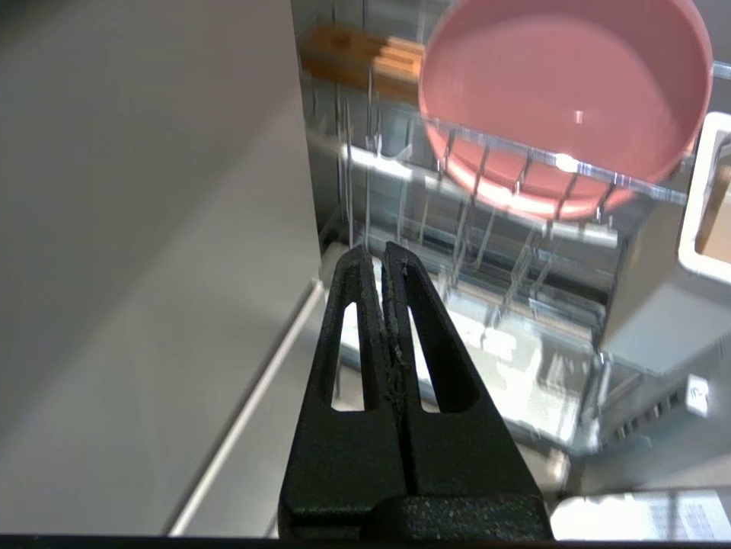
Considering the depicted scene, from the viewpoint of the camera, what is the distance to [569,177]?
42.0 cm

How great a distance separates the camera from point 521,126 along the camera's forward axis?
43.2 cm

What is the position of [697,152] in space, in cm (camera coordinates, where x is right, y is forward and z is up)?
(24.6, 38.4, 9.1)

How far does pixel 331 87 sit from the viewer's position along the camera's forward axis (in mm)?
509

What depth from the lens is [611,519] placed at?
54.6cm

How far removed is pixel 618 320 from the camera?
466 millimetres

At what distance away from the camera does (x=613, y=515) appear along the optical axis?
21.69 inches

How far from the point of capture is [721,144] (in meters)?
0.380

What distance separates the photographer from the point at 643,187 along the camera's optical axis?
379 mm

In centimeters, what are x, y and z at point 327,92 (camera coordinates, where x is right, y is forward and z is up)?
(-4.2, 51.7, 19.1)
